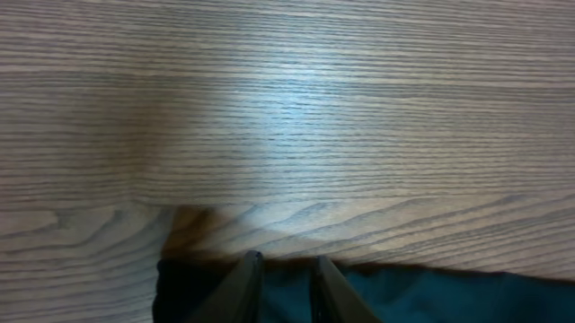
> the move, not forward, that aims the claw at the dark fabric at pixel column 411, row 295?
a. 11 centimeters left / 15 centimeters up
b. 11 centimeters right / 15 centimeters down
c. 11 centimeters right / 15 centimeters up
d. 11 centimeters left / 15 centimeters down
b
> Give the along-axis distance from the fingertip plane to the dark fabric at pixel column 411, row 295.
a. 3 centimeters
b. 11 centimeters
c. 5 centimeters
b
